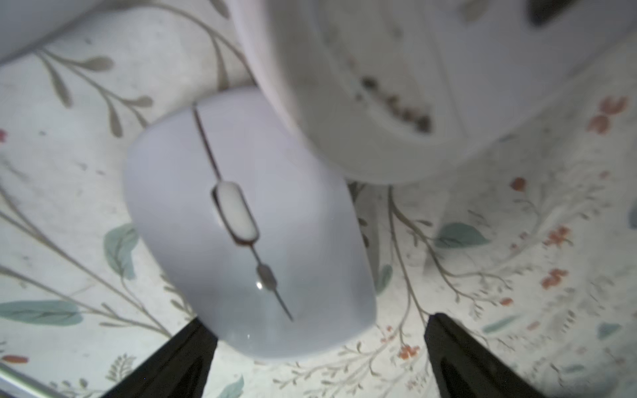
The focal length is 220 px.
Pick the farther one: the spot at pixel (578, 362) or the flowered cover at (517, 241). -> the spot at pixel (578, 362)
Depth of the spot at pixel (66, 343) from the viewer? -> 3.7 inches
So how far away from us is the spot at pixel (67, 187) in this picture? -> 2.6 inches
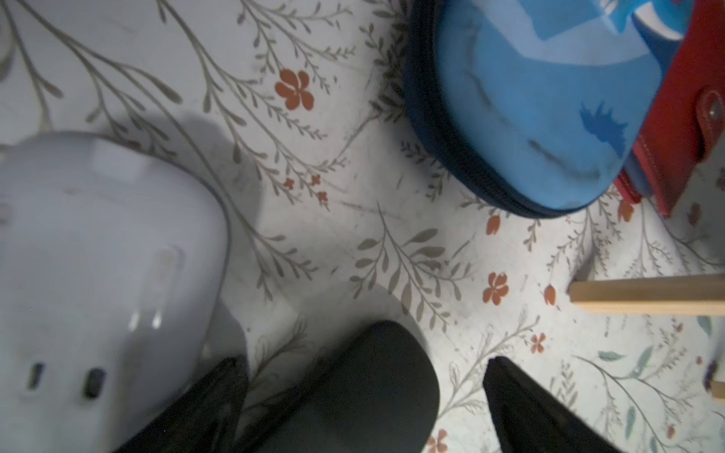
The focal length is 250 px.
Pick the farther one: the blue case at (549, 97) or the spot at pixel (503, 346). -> the spot at pixel (503, 346)
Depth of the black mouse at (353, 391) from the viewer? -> 3.6 inches
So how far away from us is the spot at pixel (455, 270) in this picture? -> 4.8 inches
